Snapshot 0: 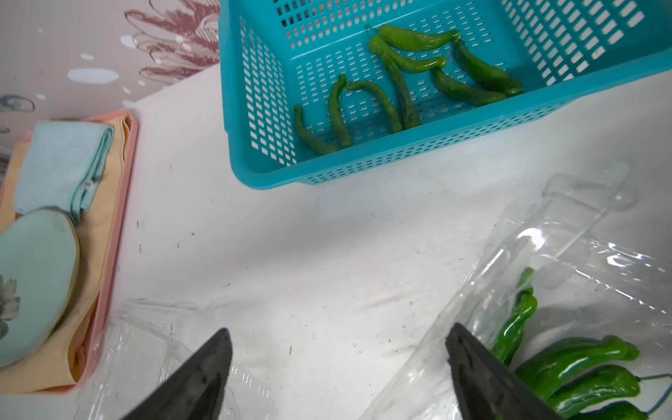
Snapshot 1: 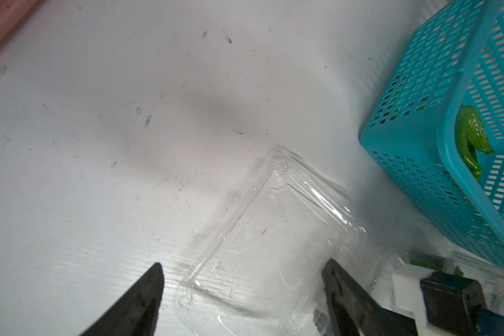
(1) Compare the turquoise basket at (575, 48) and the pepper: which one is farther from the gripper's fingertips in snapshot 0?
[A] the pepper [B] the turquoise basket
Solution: B
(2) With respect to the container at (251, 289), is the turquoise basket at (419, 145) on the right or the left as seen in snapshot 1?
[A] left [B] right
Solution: B
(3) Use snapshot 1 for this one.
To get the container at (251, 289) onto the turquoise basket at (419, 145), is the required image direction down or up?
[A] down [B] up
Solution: B
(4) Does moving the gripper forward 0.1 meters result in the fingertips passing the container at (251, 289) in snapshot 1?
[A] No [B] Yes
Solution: B
